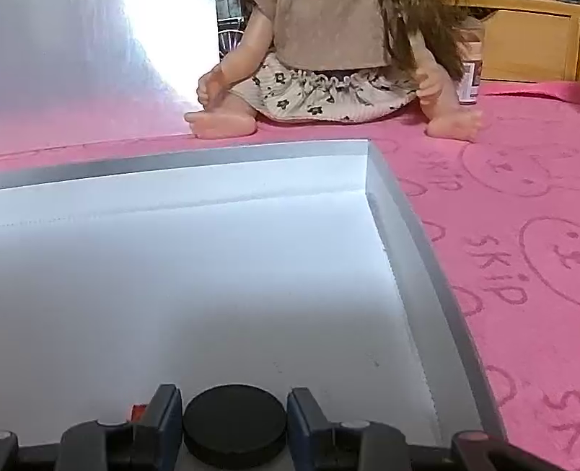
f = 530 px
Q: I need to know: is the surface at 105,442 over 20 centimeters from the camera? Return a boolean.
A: false
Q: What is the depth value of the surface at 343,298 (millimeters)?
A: Depth: 223 millimeters.
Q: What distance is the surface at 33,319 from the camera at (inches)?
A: Looks like 8.5 inches.
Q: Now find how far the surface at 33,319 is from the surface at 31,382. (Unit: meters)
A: It's about 0.038 meters.
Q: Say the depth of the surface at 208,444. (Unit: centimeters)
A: The surface at 208,444 sits about 15.0 centimeters away.
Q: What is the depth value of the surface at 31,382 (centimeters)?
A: Looks like 18.7 centimeters.
